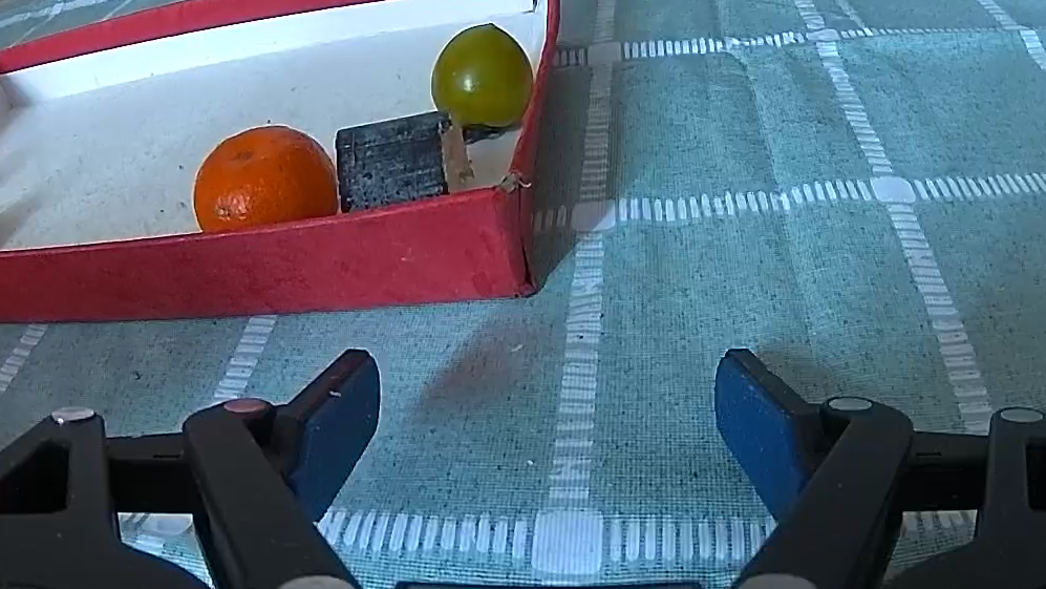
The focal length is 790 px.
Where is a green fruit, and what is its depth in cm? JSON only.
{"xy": [483, 78], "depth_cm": 25.6}
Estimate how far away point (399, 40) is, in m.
0.347
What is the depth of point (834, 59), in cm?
28.8
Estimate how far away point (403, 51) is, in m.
0.336
